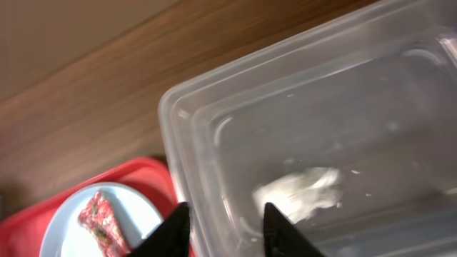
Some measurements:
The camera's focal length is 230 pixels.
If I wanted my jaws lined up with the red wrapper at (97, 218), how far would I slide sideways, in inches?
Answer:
left: 7 inches
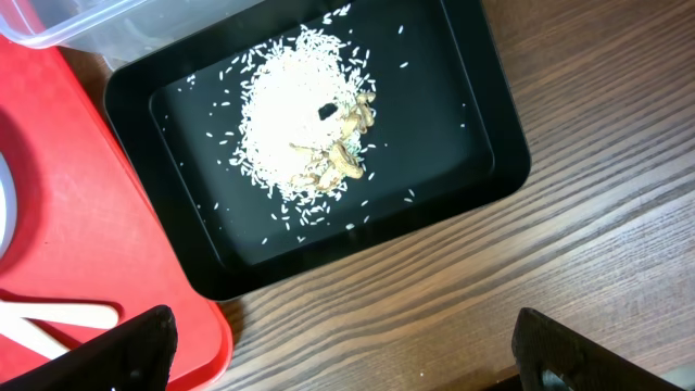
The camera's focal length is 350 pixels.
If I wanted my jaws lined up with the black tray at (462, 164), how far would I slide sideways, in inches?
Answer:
right: 4 inches
